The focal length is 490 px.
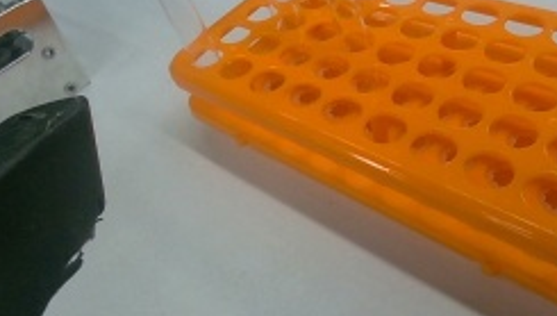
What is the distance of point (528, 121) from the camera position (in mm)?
189

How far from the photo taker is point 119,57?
14.64 inches

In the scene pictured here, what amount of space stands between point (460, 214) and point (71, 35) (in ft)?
1.155

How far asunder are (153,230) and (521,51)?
0.650 feet

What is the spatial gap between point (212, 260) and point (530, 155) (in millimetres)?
146

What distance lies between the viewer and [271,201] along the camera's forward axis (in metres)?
0.253

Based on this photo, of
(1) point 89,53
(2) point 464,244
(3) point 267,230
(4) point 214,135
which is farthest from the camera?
(1) point 89,53

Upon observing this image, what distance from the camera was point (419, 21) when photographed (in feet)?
0.808

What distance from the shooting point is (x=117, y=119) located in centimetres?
32.3

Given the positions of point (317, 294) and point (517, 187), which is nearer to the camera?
point (517, 187)

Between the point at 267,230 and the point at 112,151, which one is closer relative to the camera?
the point at 267,230

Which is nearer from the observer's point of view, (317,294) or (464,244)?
(464,244)

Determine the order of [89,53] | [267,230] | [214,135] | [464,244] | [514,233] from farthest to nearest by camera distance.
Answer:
[89,53] → [214,135] → [267,230] → [464,244] → [514,233]

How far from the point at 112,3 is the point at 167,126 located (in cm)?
18.6

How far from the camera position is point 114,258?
25.1cm

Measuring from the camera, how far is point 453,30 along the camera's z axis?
23.5 centimetres

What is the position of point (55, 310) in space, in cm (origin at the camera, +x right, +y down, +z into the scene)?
(-10.2, 7.0, 23.9)

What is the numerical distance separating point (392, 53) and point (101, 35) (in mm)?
260

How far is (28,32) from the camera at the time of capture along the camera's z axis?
31.2 cm

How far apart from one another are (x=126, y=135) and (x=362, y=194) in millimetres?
164

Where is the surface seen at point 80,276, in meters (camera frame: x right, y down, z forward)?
(-0.095, 0.056, 0.249)

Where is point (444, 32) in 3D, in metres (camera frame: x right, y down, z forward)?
(0.082, -0.062, 0.234)

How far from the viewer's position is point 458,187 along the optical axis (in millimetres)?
177
